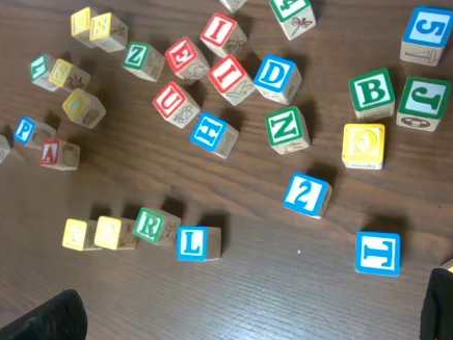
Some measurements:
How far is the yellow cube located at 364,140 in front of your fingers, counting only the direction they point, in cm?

Projected onto the approach axis, the distance from the fingertips to the yellow cube located at 364,140 comes to 18.0 centimetres.

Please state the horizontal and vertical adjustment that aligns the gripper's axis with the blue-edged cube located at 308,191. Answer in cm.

The in-plane displacement from the gripper axis to the blue-edged cube located at 308,191 amounts to 5.0 centimetres right and 4.6 centimetres down.

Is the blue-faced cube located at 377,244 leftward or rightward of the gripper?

Aligning the TCP with the blue-faced cube located at 377,244 requires a shift to the right.

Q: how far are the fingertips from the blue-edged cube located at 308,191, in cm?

Distance from the claw tips to the blue-edged cube located at 308,191 is estimated at 18.5 centimetres.

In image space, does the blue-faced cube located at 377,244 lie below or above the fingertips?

The blue-faced cube located at 377,244 appears above the fingertips in the 2D image.

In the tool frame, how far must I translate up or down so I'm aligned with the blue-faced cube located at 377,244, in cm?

The up/down offset of the blue-faced cube located at 377,244 from the tool axis, in the gripper frame, is 7.0 centimetres down.

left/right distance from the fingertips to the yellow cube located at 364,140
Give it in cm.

Relative to the jaws, the side-to-side position of the yellow cube located at 364,140 is 9.2 centimetres right.

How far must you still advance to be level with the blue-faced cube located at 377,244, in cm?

The gripper's remaining advance to be level with the blue-faced cube located at 377,244 is 13.4 centimetres.

